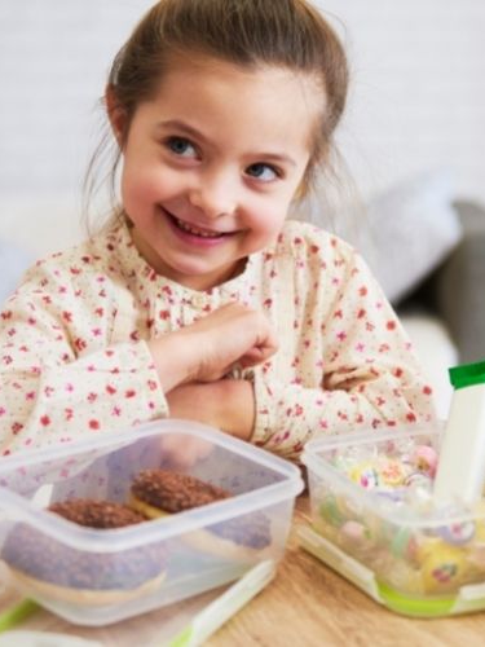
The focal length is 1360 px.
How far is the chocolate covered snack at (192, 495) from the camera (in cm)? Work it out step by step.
Edges: (131, 482), (271, 538)
True size: about 10.5 cm
Apparent size = sqrt((271 - 131)^2 + (538 - 482)^2) = 151 px
Distance = focal length * true size / apparent size = 1360 * 10.5 / 151 = 94.6 cm
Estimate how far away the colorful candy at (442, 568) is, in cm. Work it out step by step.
Edges: (441, 541), (441, 589)
True size: about 3.3 cm
Apparent size = 589 - 541 = 48 px
Distance = focal length * true size / apparent size = 1360 * 3.3 / 48 = 93.5 cm
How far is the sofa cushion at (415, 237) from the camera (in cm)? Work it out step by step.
Edges: (356, 244), (453, 189)
True size: about 27.0 cm
Apparent size = sqrt((453 - 356)^2 + (244 - 189)^2) = 112 px
Distance = focal length * true size / apparent size = 1360 * 27.0 / 112 = 327.9 cm
